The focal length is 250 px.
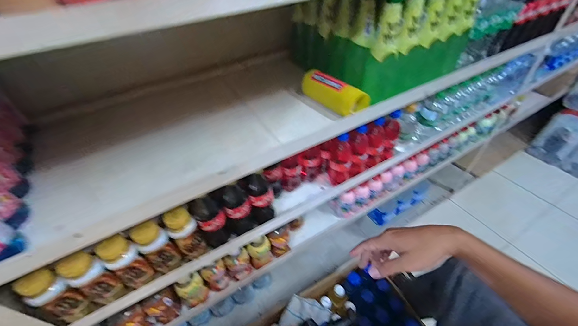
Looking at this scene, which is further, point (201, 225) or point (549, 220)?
point (549, 220)

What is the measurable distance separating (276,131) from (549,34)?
0.916 meters

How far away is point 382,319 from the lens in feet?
2.518

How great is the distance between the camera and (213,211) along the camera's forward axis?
47.3cm

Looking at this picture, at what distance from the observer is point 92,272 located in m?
0.416

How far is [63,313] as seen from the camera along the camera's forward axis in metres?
0.418

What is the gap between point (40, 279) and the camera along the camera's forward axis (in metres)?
0.379

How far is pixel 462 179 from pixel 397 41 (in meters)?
1.292

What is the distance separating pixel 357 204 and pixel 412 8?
1.775 ft

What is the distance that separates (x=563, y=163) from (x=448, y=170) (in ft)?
1.862

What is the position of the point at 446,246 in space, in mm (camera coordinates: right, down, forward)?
(222, 118, 351)

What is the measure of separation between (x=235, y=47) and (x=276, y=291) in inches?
36.79

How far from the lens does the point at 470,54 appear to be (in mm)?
626

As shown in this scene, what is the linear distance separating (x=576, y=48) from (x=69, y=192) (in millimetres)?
1651

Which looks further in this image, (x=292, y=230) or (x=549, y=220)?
(x=549, y=220)

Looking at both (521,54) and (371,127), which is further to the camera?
(521,54)

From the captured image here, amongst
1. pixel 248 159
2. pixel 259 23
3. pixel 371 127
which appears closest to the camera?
pixel 248 159

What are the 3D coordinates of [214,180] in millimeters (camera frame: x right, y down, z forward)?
(-135, 31, 451)

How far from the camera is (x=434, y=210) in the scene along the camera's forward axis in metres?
1.350

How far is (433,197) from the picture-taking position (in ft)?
4.110

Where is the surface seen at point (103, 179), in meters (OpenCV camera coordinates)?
(-0.338, 0.030, 0.455)

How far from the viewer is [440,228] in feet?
1.200

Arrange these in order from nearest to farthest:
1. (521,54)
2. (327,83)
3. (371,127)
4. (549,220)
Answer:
(327,83) → (371,127) → (521,54) → (549,220)
